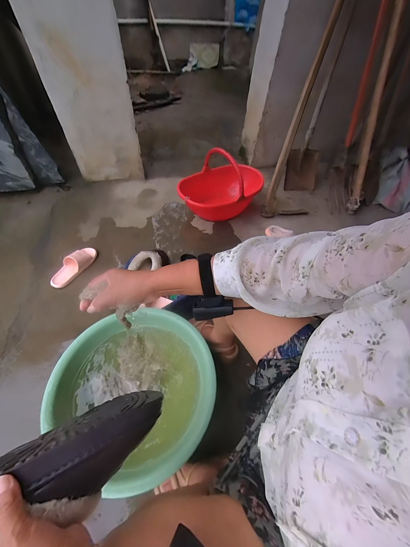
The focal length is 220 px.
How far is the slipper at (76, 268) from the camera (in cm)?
101.6
